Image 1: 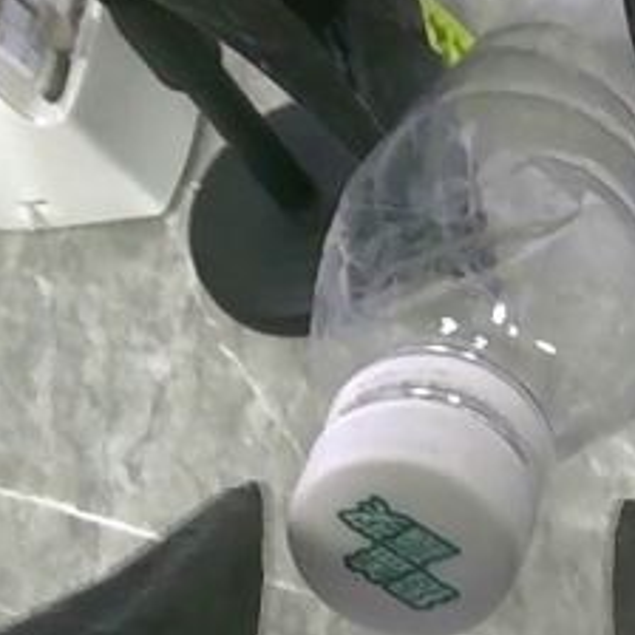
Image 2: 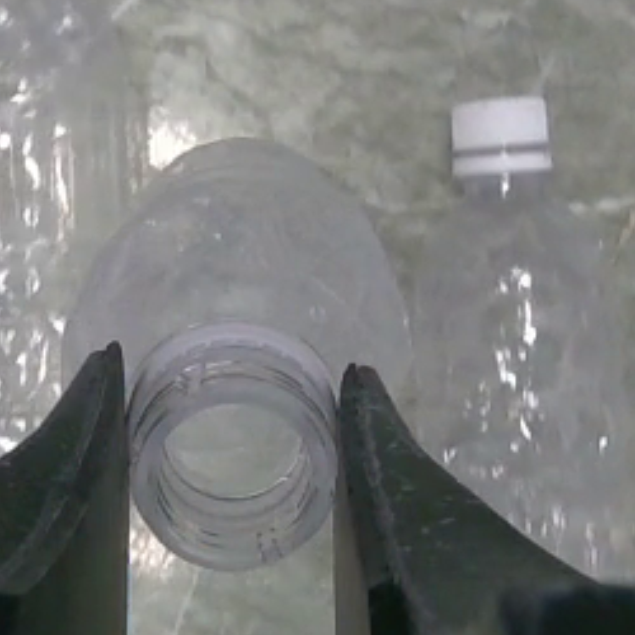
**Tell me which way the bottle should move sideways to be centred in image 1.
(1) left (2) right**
(1) left

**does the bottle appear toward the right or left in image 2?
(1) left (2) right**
(2) right

